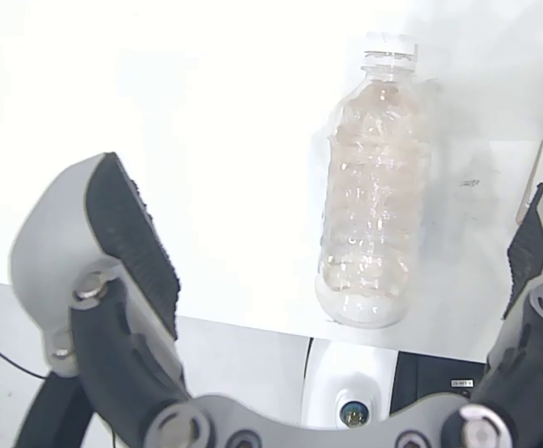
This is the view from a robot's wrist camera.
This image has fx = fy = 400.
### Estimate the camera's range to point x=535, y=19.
21.6 centimeters

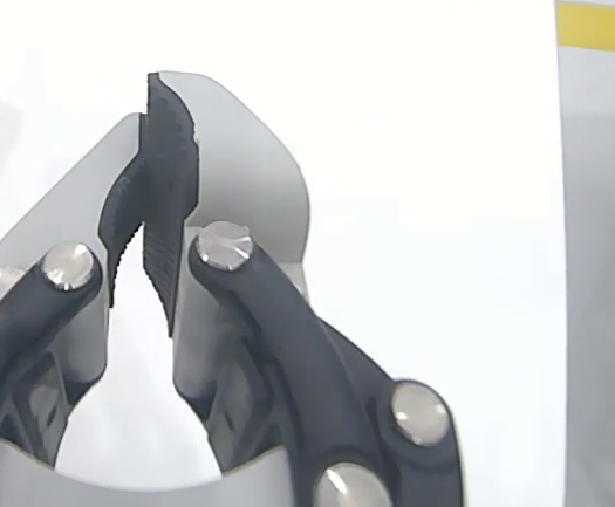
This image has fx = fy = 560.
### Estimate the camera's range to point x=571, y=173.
97.4 centimeters

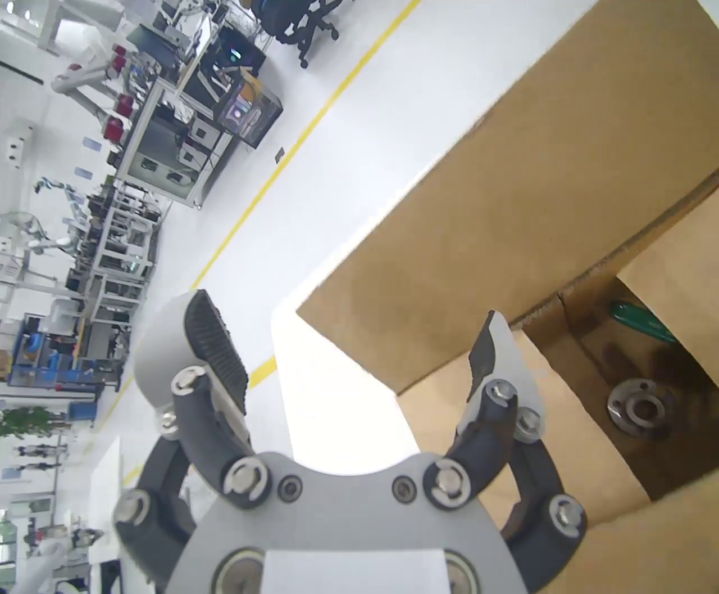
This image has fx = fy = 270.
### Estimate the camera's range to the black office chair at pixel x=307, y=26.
211.6 centimeters

